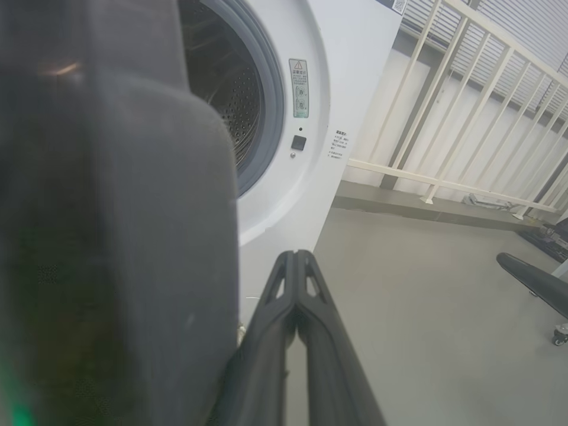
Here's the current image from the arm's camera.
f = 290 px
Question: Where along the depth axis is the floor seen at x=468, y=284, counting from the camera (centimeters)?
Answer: 112.3 centimeters

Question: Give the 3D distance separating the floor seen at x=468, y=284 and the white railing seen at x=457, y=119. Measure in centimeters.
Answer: 83.1 centimeters

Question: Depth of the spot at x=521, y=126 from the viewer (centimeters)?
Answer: 156.1 centimeters

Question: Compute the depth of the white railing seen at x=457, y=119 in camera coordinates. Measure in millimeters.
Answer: 1426 millimeters

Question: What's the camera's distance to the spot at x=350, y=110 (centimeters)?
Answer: 43.3 centimeters

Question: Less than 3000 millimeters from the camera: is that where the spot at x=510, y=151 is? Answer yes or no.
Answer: yes

